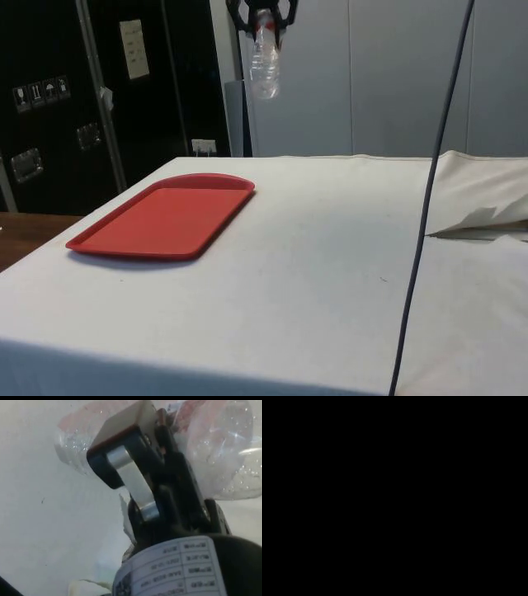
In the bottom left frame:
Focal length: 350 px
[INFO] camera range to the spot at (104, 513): 74 cm
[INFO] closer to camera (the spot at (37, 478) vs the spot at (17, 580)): the spot at (37, 478)
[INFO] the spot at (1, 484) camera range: 67 cm
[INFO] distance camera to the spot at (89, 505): 72 cm
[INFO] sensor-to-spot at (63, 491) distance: 69 cm
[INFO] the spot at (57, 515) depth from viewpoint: 73 cm
